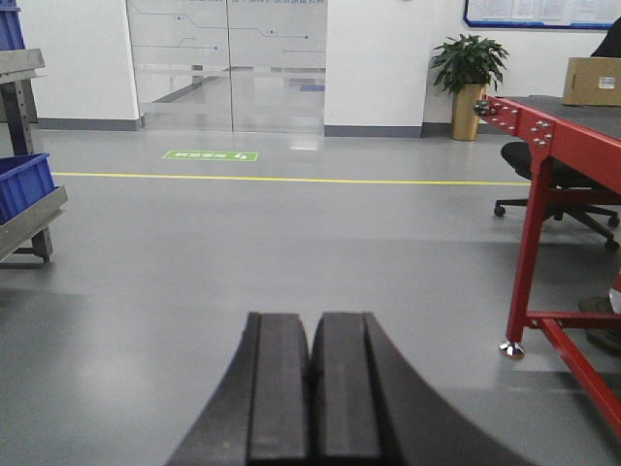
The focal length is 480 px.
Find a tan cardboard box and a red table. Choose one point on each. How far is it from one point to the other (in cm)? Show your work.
Tan cardboard box: at (592, 80), depth: about 158.6 cm
Red table: at (543, 127), depth: about 141.1 cm
Gap in the image plane: about 30.8 cm
Depth gap = 158.6 - 141.1 = 17.5 cm
Total distance = sqrt(gap in the image plane^2 + depth gap^2) = sqrt(30.8^2 + 17.5^2) = 35.4 cm
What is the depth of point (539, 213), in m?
1.463
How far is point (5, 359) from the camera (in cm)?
153.0
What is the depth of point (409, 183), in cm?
332.3
